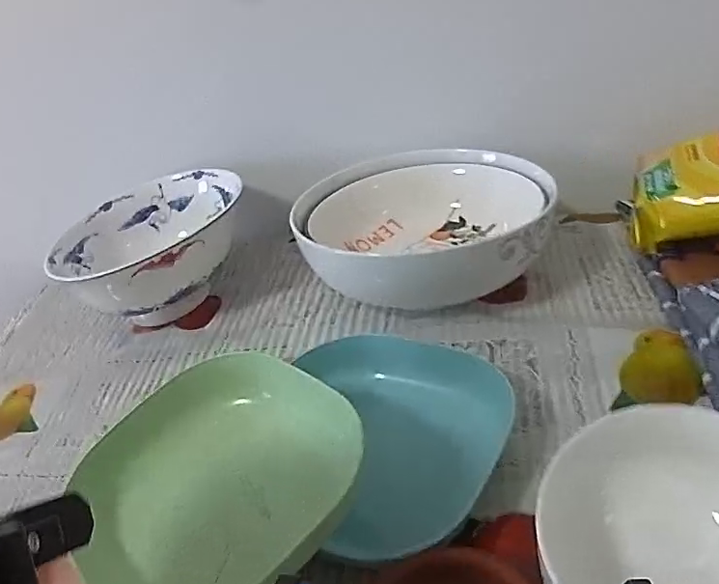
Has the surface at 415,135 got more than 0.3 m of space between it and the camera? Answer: yes
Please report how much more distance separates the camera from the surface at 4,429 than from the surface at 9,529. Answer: It's 0.284 m farther away.
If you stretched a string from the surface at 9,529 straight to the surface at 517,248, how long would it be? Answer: Best guess: 0.321 m.
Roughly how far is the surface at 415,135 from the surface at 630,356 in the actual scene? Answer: Best guess: 0.286 m.
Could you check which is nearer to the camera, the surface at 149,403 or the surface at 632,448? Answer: That's the surface at 632,448.
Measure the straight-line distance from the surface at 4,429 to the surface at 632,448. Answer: Around 0.447 m.
